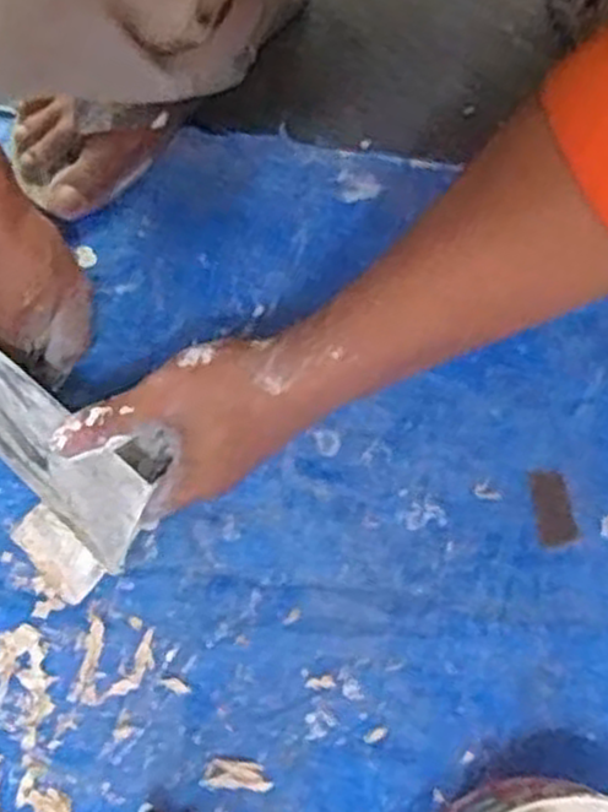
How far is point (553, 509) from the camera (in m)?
0.578
